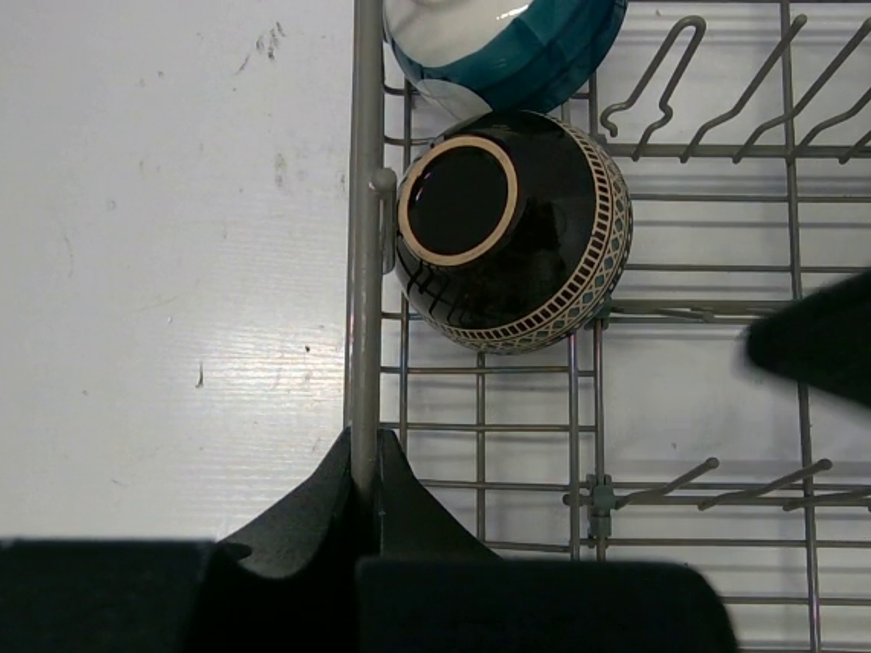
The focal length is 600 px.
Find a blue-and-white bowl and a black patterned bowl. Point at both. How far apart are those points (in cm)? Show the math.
Blue-and-white bowl: at (505, 38), depth ≈ 23.2 cm
Black patterned bowl: at (513, 229), depth ≈ 22.4 cm
Difference across the image ≈ 7.7 cm
Depth difference = 23.2 − 22.4 = 0.8 cm
Distance = √(difference across the image² + depth difference²) = √(7.7² + 0.8²) = 7.7 cm
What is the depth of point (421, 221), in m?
0.238
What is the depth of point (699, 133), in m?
0.338
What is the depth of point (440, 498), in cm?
34.5
